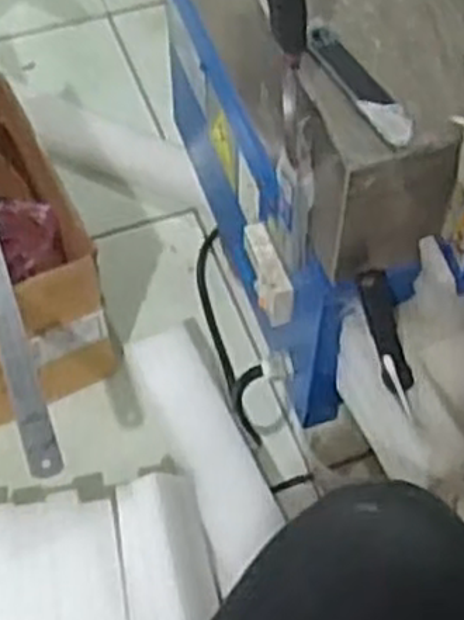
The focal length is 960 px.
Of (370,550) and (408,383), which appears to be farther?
(408,383)

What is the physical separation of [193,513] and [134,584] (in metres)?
0.10

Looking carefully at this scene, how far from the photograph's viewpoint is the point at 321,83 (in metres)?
0.52

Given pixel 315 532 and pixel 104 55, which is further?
pixel 104 55

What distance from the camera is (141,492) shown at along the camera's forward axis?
98.2 centimetres

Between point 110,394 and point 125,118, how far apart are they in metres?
0.44

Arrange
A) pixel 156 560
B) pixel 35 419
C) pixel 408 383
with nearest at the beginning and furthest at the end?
pixel 408 383 → pixel 35 419 → pixel 156 560

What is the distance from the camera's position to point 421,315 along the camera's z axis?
622 mm

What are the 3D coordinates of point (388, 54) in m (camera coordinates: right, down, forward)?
(0.089, -0.145, 0.535)

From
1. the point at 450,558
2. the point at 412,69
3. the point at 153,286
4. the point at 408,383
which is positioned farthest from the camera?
the point at 153,286

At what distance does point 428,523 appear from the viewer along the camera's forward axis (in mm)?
480

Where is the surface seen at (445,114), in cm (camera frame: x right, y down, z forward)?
(11.4, -10.5, 50.6)

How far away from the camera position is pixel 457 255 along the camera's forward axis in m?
0.56

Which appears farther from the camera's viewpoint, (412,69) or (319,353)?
(319,353)

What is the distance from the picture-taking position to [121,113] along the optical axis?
4.599ft

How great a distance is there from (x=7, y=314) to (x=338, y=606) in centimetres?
52.4

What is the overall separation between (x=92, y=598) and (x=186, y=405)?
0.24m

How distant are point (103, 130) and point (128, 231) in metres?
0.19

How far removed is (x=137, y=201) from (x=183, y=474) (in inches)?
17.63

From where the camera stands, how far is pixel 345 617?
47.2 centimetres

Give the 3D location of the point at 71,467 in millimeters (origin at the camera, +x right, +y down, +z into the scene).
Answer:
(-185, 181, 1130)

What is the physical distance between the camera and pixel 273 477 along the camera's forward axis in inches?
43.67

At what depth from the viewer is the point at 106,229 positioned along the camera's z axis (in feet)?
4.27
